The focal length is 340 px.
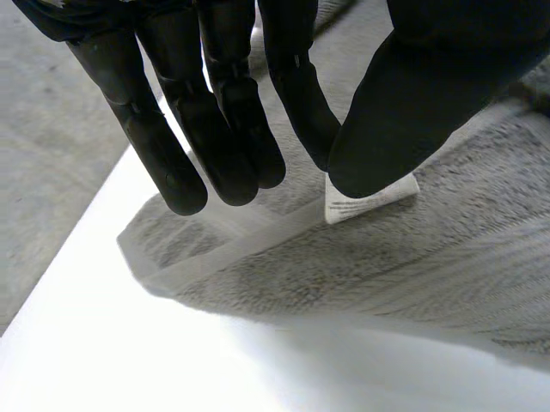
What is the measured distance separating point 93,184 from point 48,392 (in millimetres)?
383

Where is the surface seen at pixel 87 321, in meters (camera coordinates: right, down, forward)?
(-0.186, 0.111, 0.330)

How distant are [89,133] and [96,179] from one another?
84 mm

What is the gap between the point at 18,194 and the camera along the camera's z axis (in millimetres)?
516

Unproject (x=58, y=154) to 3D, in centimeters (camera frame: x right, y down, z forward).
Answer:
(-36.4, -9.2, 56.1)

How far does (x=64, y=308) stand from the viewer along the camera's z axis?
0.389 meters

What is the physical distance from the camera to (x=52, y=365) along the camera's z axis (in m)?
0.326

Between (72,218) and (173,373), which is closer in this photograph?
(173,373)

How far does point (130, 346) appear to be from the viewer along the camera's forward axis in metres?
0.258

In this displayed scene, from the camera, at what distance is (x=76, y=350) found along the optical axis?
0.312 metres

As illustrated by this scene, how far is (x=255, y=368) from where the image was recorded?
0.585 feet

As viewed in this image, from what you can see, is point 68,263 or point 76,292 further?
point 68,263

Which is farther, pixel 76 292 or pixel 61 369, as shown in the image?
pixel 76 292

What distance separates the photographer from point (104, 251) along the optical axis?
40.5cm

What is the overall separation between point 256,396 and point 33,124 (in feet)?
1.898

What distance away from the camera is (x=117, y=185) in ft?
1.762

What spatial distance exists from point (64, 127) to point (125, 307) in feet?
1.385
